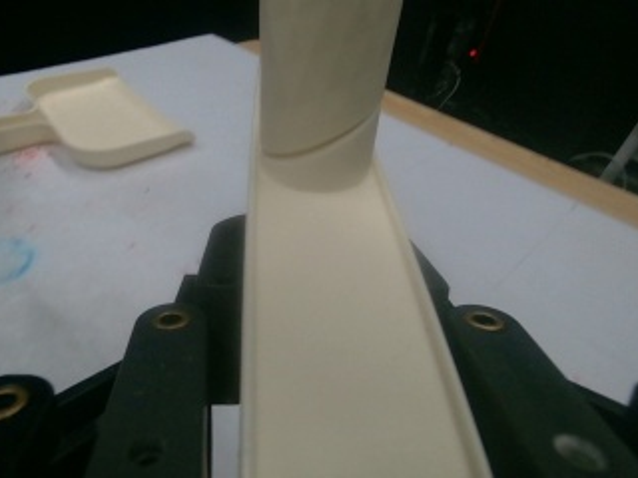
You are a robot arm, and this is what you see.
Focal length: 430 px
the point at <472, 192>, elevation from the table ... 0 cm
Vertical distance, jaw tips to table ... 12 cm
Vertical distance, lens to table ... 20 cm
